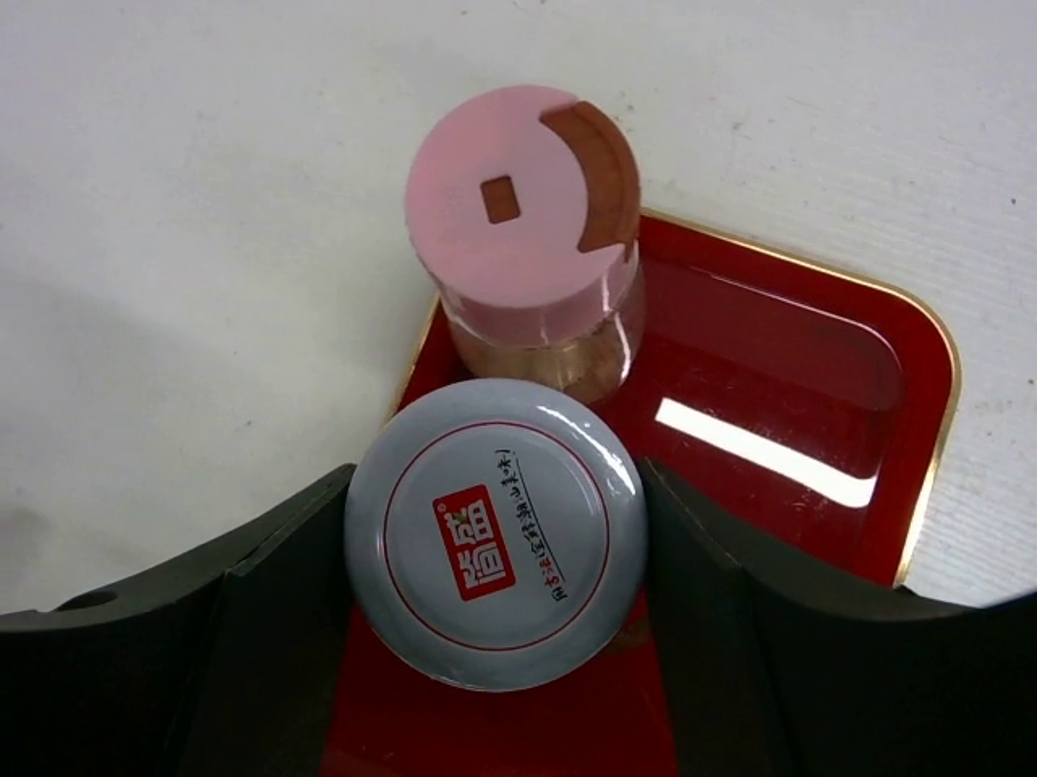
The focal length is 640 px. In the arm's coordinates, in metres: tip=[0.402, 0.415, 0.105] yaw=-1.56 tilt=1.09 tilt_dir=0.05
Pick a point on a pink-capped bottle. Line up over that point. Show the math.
Pink-capped bottle: pixel (522, 209)
Going straight down, the gripper lands at: (499, 476)
Error right in the picture ~ 0.011 m
Error up in the picture ~ 0.047 m
Picture right, in the arm's axes = (cos(yaw), sin(yaw)) = (cos(-1.56), sin(-1.56)) = (0.011, -1.000)
Picture up, in the arm's axes = (-sin(yaw), cos(yaw)) = (1.000, 0.011)
Move = error right * picture right + error up * picture up = 0.011 * (0.011, -1.000) + 0.047 * (1.000, 0.011) = (0.047, -0.010) m
Goal = tip + move = (0.402, 0.415) + (0.047, -0.010) = (0.449, 0.405) m
Length of the move = sqrt(0.047**2 + (-0.010)**2) = 0.048 m
Lined up already (within 0.02 m)? 0.048 >= 0.02, so no
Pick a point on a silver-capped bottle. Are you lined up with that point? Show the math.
Silver-capped bottle: pixel (496, 534)
Going straight down, the gripper lands at: (499, 476)
Error right in the picture ~ 0.003 m
Error up in the picture ~ -0.013 m
Picture right, in the arm's axes = (cos(yaw), sin(yaw)) = (cos(-1.56), sin(-1.56)) = (0.011, -1.000)
Picture up, in the arm's axes = (-sin(yaw), cos(yaw)) = (1.000, 0.011)
Move = error right * picture right + error up * picture up = 0.003 * (0.011, -1.000) + (-0.013) * (1.000, 0.011) = (-0.013, -0.003) m
Goal = tip + move = (0.402, 0.415) + (-0.013, -0.003) = (0.389, 0.412) m
Length of the move = sqrt((-0.013)**2 + (-0.003)**2) = 0.013 m
Lined up (within 0.02 m)? 0.013 < 0.02, so yes
